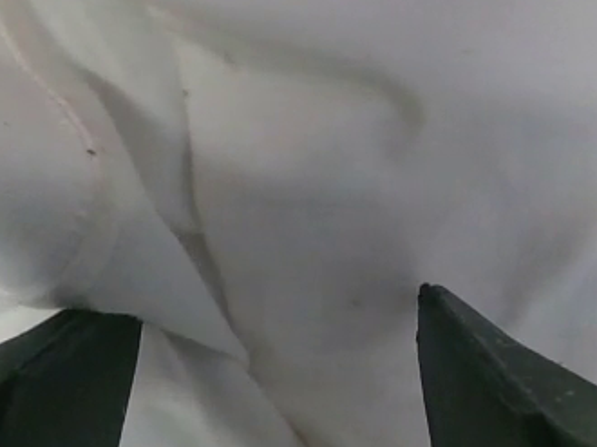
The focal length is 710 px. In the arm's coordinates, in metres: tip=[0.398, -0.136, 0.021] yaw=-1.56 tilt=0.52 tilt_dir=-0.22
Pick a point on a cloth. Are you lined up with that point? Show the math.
Cloth: pixel (290, 49)
Where the gripper would land: (274, 285)
Gap right in the image ~ 0.003 m
Gap up in the image ~ 0.050 m
Image right, in the arm's axes = (cos(yaw), sin(yaw)) = (cos(-1.56), sin(-1.56)) = (0.011, -1.000)
Image up, in the arm's axes = (-sin(yaw), cos(yaw)) = (1.000, 0.011)
Move = gap right * image right + gap up * image up = 0.003 * (0.011, -1.000) + 0.050 * (1.000, 0.011) = (0.050, -0.002) m
Target = tip + move = (0.398, -0.136) + (0.050, -0.002) = (0.448, -0.138) m
Distance to move = sqrt(0.050**2 + (-0.002)**2) = 0.050 m
Lined up (within 0.02 m)? 0.050 >= 0.02, so no
